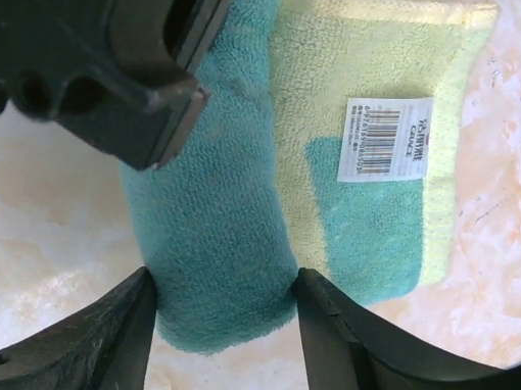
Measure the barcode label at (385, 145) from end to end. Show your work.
Real span ≈ 3.0 cm
Edge pixels: (385, 99), (385, 180)
Span in the image = 180 − 99 = 81 px
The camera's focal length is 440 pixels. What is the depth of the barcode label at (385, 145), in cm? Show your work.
Depth = focal length × real span / span in the image = 440 × 3.0 / 81 = 16.3 cm
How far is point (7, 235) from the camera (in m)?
0.14
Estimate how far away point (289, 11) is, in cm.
13.4
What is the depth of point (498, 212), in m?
0.23
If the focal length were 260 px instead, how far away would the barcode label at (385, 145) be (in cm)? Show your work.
Depth = focal length × real span / span in the image = 260 × 3.0 / 81 = 9.6 cm
